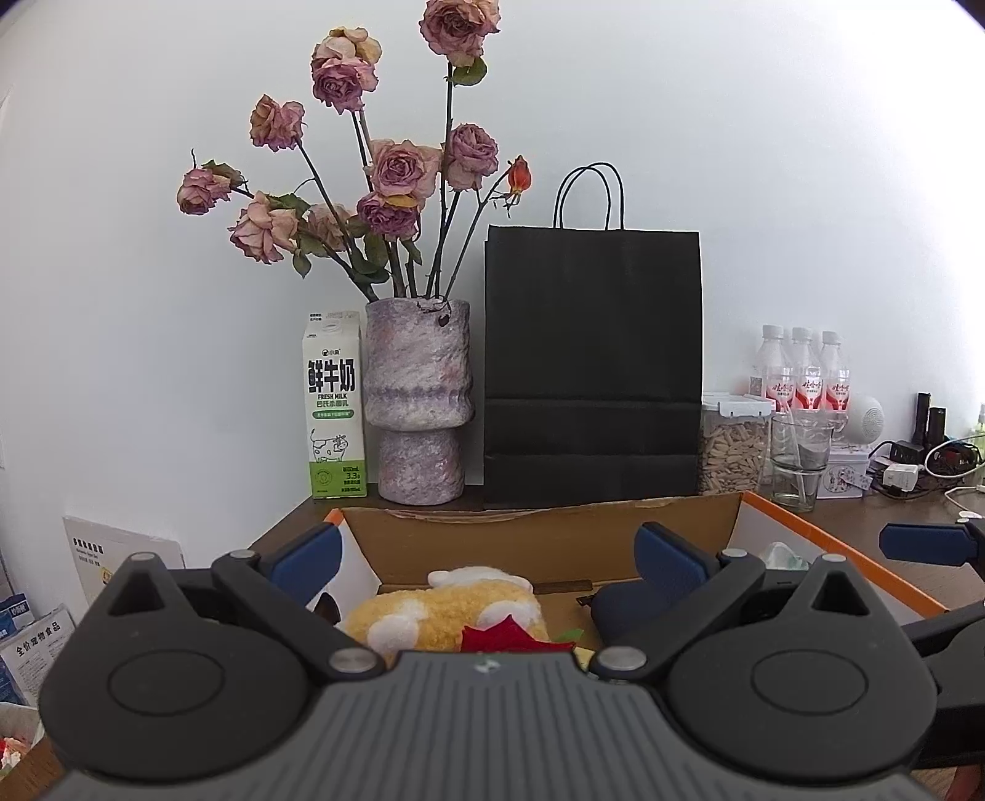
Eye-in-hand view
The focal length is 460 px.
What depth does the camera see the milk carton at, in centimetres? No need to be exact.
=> 54 centimeters from the camera.
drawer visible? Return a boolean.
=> false
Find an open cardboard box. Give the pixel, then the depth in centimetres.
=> column 541, row 536, 33 centimeters
